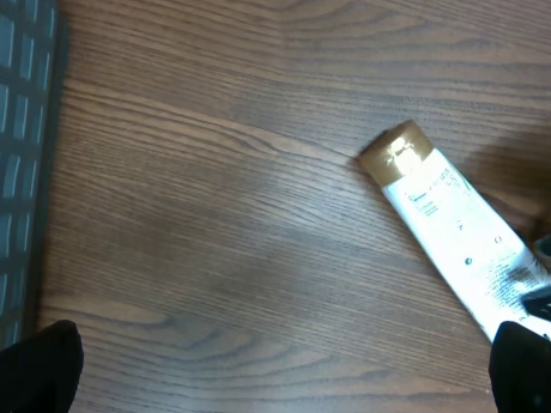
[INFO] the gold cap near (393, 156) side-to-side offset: Right 0.086m.
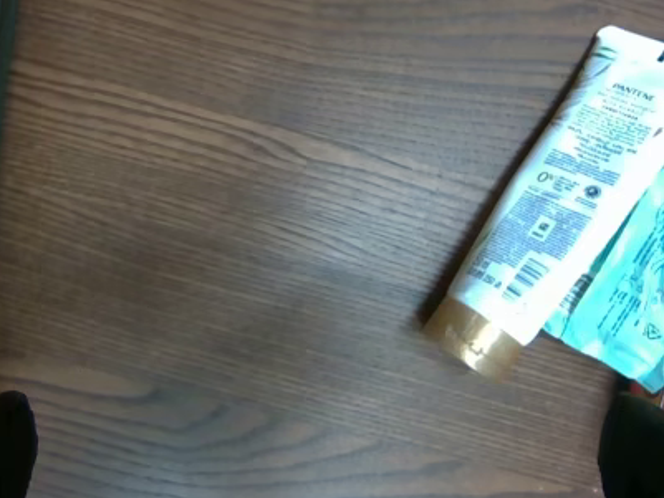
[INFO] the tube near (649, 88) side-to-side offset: Right 0.184m.
